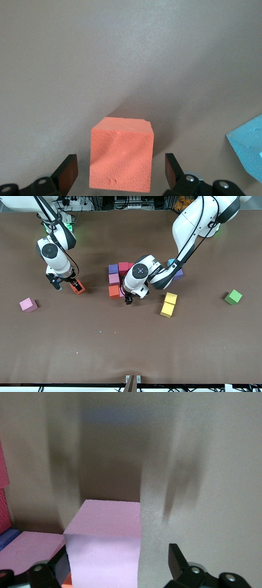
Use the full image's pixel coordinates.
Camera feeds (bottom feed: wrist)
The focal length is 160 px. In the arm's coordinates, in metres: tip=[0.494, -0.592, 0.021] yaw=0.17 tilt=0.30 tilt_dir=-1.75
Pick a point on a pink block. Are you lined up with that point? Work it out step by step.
Pink block: pixel (104, 547)
Where the gripper would land: (122, 551)
Error right in the picture ≈ -0.007 m
Error up in the picture ≈ 0.033 m
Picture right, in the arm's axes = (cos(yaw), sin(yaw)) = (cos(0.17), sin(0.17)) = (0.986, 0.169)
Picture up, in the arm's axes = (-sin(yaw), cos(yaw)) = (-0.169, 0.986)
Move = error right · picture right + error up · picture up = -0.007 · (0.986, 0.169) + 0.033 · (-0.169, 0.986) = (-0.012, 0.031) m
Goal = tip + move = (0.494, -0.592) + (-0.012, 0.031) = (0.482, -0.561) m
Distance to move = √((-0.012)² + 0.031²) = 0.033 m
Lined up (within 0.02 m)? 0.033 ≥ 0.02, so no
